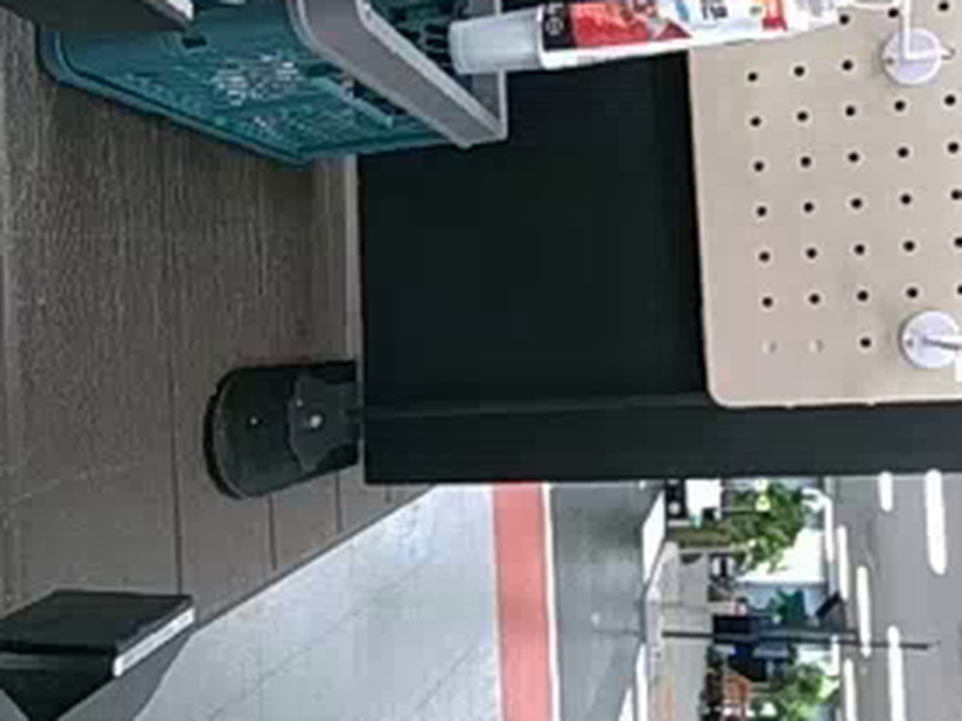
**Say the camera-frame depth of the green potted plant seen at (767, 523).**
151.7 in

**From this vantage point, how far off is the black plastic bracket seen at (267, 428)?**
17.4 in

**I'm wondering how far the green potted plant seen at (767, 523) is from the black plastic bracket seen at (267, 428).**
148.2 in

